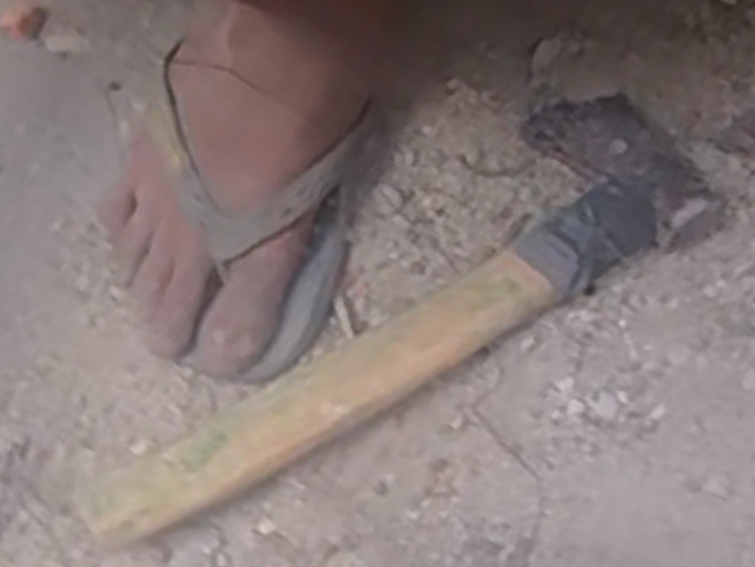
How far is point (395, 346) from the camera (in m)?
0.504
